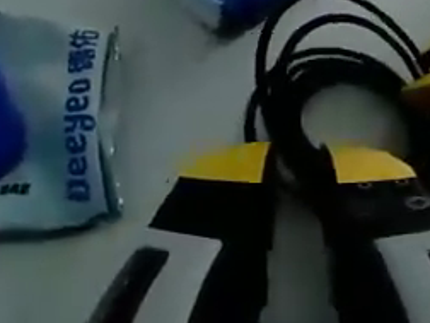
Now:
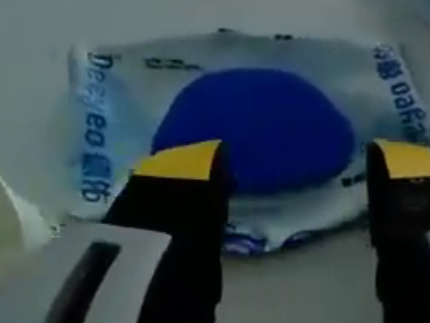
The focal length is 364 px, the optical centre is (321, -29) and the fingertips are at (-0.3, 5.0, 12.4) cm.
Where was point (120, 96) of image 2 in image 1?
out of view
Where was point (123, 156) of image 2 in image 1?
out of view
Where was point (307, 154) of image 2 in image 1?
out of view
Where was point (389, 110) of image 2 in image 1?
[60, 112]
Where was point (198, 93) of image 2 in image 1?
out of view
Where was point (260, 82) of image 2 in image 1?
out of view
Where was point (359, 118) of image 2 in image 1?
[33, 116]
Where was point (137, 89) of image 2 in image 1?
out of view
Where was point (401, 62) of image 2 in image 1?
[99, 53]
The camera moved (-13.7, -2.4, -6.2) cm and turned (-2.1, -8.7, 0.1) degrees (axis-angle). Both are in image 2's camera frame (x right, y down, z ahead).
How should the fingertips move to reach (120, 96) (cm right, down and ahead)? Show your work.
Match in image 1: out of view, so can't triangulate
Depth ~ 17.8 cm
Right of the camera ~ -11.6 cm
Down from the camera ~ 7.2 cm
From the fingertips = (right, down, depth) - fingertips = (-11.6, 7.2, 17.8) - (-0.3, 5.0, 12.4) = (-11.3, 2.2, 5.4) cm
If I closed now, would that point be between the fingertips? no
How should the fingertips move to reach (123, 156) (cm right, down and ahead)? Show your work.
Match in image 1: out of view, so can't triangulate
Depth ~ 15.9 cm
Right of the camera ~ -10.8 cm
Down from the camera ~ 10.1 cm
From the fingertips = (right, down, depth) - fingertips = (-10.8, 10.1, 15.9) - (-0.3, 5.0, 12.4) = (-10.5, 5.1, 3.5) cm
If I closed now, would that point be between the fingertips? no
